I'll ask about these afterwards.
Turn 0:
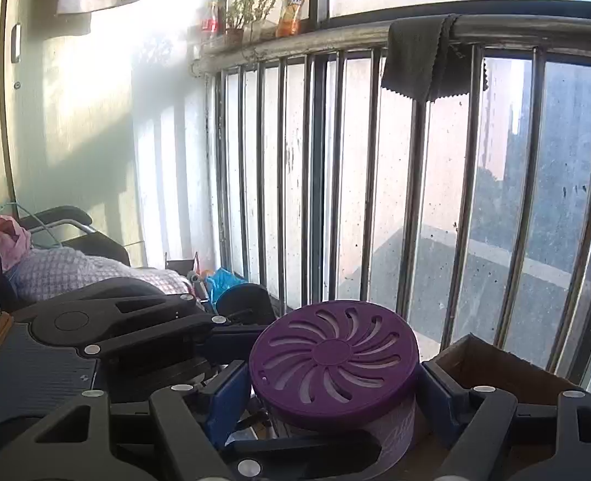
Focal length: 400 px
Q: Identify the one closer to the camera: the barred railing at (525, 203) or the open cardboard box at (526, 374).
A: open cardboard box
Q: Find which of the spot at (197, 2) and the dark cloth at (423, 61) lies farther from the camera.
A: spot at (197, 2)
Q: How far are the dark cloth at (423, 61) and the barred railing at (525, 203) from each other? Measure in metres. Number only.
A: 0.322
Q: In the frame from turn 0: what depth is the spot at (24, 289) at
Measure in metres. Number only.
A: 0.517
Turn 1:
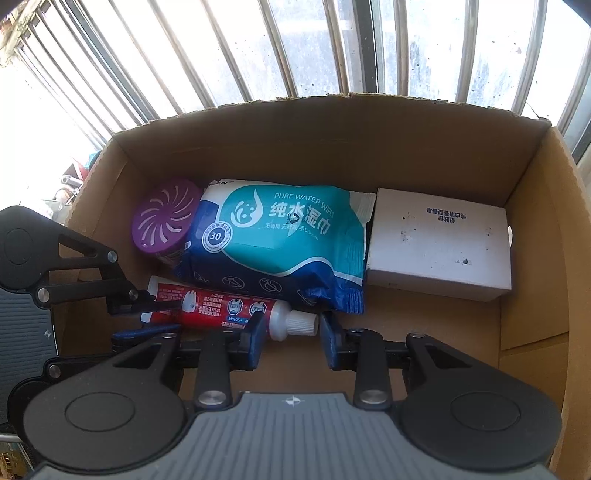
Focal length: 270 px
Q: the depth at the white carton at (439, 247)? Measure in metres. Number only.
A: 0.167
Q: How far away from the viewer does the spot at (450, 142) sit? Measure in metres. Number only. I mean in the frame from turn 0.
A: 0.750
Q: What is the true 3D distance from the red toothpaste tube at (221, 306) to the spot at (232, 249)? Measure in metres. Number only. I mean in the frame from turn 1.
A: 0.051
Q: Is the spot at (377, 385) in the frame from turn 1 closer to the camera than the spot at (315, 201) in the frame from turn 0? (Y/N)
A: Y
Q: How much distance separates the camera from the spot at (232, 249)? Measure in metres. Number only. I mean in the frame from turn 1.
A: 0.165
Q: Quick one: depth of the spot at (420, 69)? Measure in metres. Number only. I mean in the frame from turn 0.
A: 0.702
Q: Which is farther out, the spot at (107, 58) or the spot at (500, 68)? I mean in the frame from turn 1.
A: spot at (107, 58)
